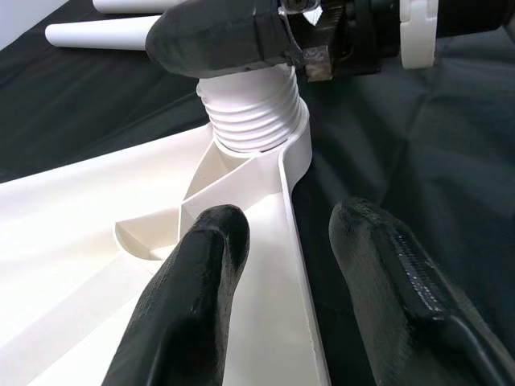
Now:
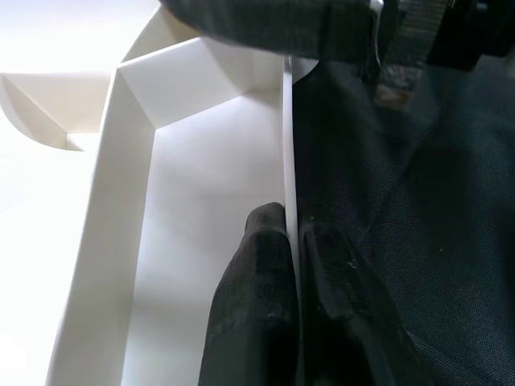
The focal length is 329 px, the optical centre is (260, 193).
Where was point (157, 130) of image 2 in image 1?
hidden
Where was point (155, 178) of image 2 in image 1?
hidden
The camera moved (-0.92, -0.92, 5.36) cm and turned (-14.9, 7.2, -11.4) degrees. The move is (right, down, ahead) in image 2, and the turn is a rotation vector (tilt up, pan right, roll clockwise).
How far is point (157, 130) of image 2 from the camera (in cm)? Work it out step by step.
Same point in image 1: hidden, so can't triangulate
Estimated depth: about 16.5 cm
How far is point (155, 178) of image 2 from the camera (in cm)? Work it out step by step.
Same point in image 1: hidden, so can't triangulate
Estimated depth: about 15.2 cm
